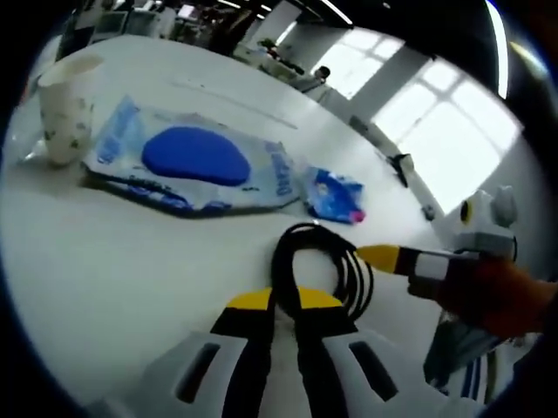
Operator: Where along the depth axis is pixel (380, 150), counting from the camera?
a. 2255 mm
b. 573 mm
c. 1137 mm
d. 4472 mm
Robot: a.
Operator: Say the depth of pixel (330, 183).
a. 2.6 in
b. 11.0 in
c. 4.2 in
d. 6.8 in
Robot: b.
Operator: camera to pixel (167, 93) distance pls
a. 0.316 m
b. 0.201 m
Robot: b.
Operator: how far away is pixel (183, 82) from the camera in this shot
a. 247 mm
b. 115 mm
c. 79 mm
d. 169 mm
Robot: a.
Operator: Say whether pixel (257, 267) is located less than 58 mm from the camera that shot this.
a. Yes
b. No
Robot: b.
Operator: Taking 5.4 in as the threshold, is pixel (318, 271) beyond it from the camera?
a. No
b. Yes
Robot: b.
